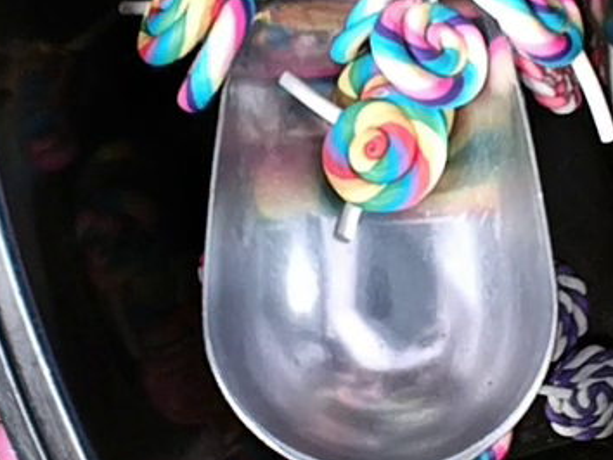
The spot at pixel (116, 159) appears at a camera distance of 4.9 inches.
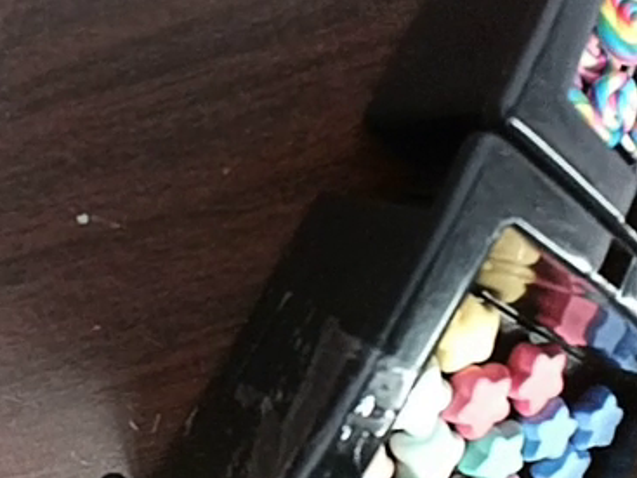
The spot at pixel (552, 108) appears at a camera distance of 3.2 inches.
